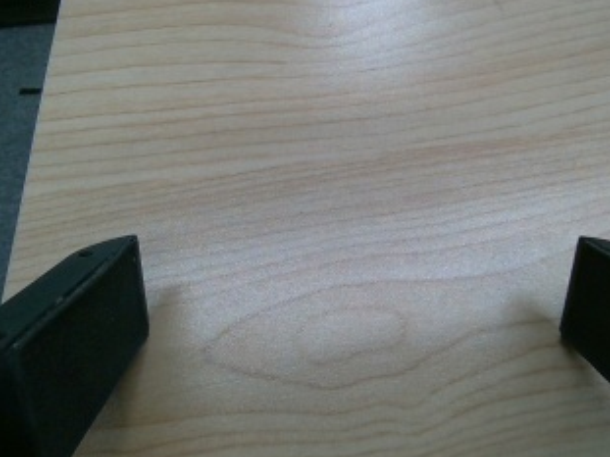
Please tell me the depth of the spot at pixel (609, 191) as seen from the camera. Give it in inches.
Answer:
That's 4.5 inches.
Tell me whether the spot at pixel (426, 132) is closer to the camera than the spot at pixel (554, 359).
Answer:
no
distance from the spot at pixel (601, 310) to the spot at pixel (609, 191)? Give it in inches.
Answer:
2.1 inches
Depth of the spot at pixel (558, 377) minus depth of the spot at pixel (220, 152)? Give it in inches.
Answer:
Looks like -1.1 inches.
